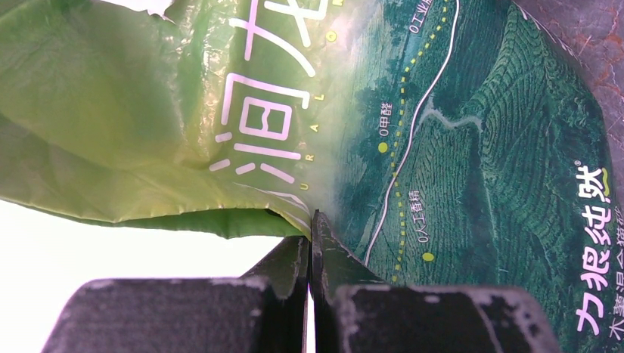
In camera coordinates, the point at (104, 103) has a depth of 6.2in.
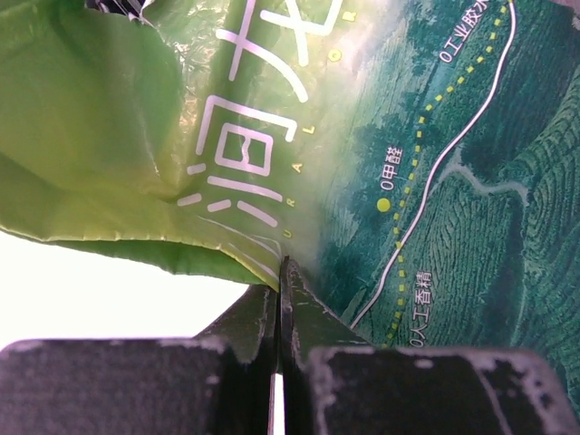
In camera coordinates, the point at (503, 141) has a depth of 5.3in.
